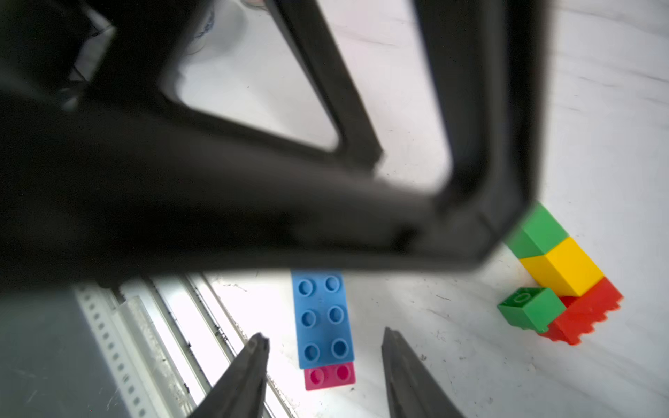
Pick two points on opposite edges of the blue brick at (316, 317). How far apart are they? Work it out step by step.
True size: about 2.9 cm
Opposite edges: (295, 320), (347, 315)
Size in pixels = sqrt((347 - 295)^2 + (320 - 315)^2) = 52 px
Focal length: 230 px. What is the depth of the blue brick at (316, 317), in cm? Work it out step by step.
Distance from the camera = focal length * true size / size in pixels = 230 * 2.9 / 52 = 12.8 cm
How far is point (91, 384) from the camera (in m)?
0.21
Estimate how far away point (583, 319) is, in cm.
19.4
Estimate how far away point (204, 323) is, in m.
0.23
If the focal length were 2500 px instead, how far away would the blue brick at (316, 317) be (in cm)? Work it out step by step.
Distance from the camera = focal length * true size / size in pixels = 2500 * 2.9 / 52 = 139.4 cm
